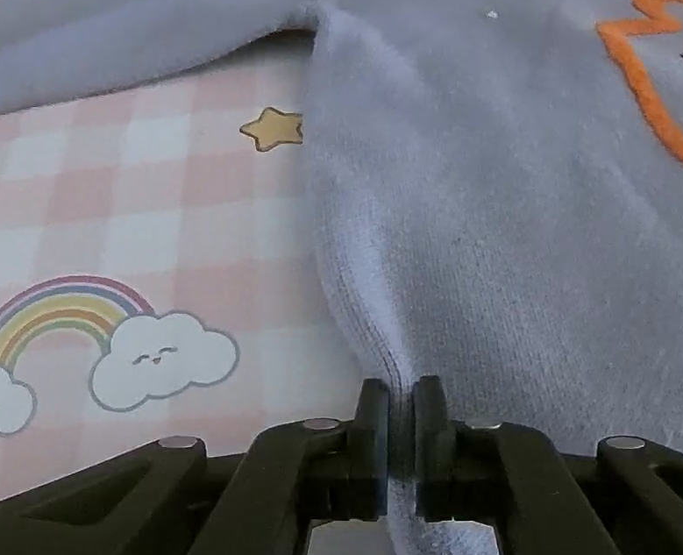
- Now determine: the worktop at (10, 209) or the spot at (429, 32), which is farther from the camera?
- the spot at (429, 32)
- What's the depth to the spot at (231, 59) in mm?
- approximately 275mm
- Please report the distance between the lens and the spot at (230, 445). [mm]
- approximately 167mm
